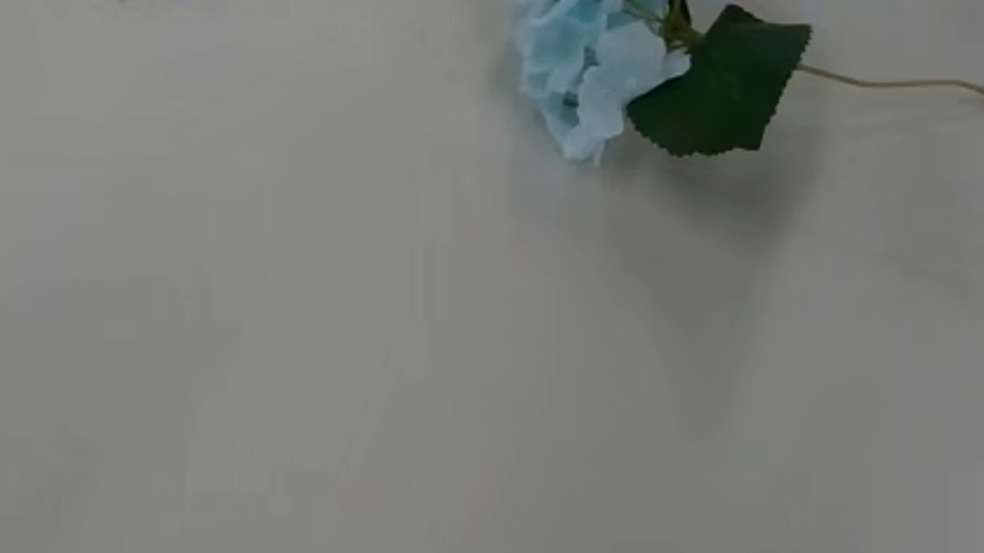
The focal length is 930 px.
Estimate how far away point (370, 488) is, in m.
0.383
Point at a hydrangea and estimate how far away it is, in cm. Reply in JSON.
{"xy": [599, 3], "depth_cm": 43.4}
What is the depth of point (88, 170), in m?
0.434
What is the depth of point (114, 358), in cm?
39.4
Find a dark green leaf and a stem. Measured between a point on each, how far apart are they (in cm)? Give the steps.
Dark green leaf: pixel (740, 71), depth: about 40.2 cm
Stem: pixel (834, 76), depth: about 52.0 cm
Gap across the image: about 9.9 cm
Depth gap = 52.0 - 40.2 = 11.8 cm
Straight-line distance = sqrt(gap across the image^2 + depth gap^2) = sqrt(9.9^2 + 11.8^2) = 15.4 cm
